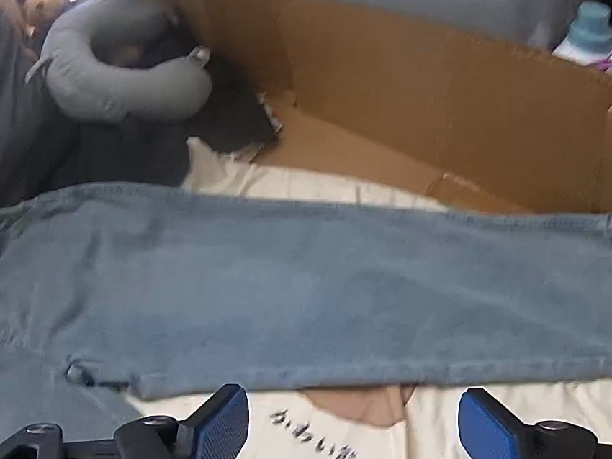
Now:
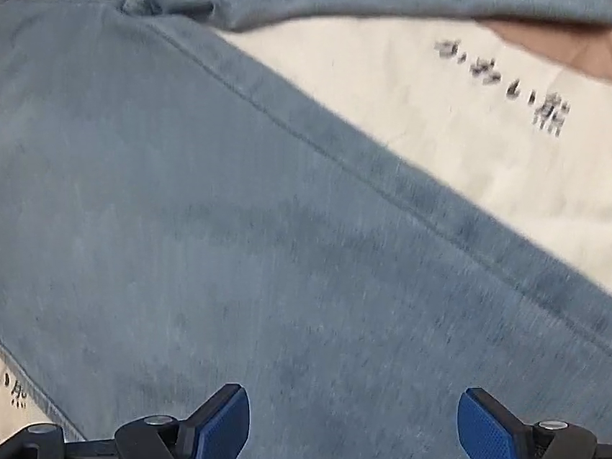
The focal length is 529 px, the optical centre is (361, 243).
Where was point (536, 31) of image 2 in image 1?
[337, 394]
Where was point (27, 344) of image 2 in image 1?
out of view
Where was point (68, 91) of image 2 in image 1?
hidden
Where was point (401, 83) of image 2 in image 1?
[251, 446]
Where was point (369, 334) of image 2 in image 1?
out of view
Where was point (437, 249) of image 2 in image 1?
out of view
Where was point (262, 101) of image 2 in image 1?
out of view
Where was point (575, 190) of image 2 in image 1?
out of view
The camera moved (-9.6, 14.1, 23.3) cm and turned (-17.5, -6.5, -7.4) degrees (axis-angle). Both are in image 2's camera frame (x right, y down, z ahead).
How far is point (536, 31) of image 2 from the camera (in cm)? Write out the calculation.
Same point in image 1: (337, 394)
Lens distortion: too large to triangulate
Depth ≈ 34.1 cm
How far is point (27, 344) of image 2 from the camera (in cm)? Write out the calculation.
Same point in image 1: out of view, so can't triangulate
Depth ≈ 29.8 cm
